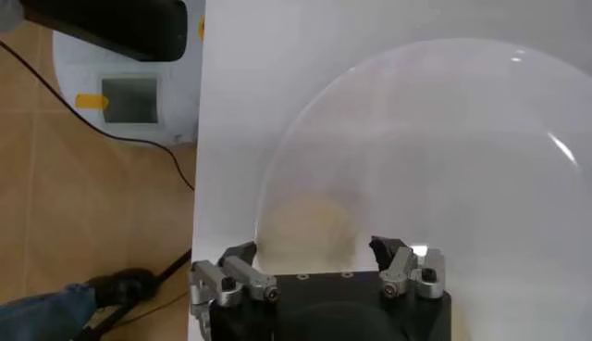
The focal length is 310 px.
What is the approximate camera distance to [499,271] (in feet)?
0.846

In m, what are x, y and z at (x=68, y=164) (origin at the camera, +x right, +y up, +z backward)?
(-0.887, 0.037, -1.169)

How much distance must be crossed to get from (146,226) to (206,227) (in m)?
0.978

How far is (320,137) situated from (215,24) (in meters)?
0.152

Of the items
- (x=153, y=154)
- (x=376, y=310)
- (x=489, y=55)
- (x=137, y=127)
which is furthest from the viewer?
(x=153, y=154)

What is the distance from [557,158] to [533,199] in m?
0.038

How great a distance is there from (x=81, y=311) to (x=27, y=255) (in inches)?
19.05

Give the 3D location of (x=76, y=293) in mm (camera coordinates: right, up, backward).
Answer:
(-691, -368, -941)

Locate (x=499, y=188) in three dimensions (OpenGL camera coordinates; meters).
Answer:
(0.171, -0.012, -0.259)

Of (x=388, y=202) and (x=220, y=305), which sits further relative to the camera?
(x=388, y=202)

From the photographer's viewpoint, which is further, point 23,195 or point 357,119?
point 23,195

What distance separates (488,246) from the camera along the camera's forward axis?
25.9 cm

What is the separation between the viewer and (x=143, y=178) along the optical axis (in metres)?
1.131

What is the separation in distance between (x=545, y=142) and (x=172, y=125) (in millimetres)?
827

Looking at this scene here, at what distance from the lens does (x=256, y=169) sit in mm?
282

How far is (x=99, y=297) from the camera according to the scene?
1003 millimetres

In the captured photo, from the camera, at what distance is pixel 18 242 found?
1.181 meters

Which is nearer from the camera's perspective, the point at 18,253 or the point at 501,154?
the point at 501,154

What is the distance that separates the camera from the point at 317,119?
26.1cm

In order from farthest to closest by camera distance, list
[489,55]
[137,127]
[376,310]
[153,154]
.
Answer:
[153,154], [137,127], [489,55], [376,310]

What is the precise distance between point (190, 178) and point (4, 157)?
2.560ft

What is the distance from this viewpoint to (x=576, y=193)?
25.0 centimetres

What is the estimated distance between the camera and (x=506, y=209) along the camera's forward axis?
0.258 m
